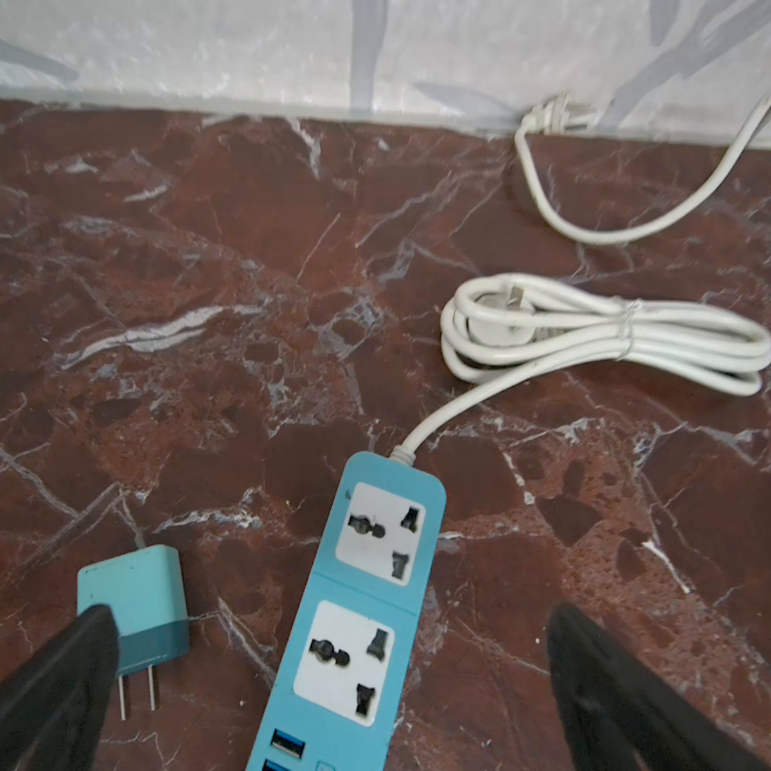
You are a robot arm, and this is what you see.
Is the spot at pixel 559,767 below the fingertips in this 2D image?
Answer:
Yes.
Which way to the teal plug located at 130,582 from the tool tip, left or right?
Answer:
That's left.
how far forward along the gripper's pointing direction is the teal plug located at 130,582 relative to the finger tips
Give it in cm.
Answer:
7.4 centimeters along the approach axis.
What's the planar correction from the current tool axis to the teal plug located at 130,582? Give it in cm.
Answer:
You'd move 8.7 centimeters left and 7.1 centimeters down.
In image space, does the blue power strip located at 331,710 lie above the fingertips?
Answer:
No.
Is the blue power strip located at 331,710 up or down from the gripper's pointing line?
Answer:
It's down.
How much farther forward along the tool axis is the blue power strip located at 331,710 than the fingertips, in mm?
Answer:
Something like 36 millimeters.
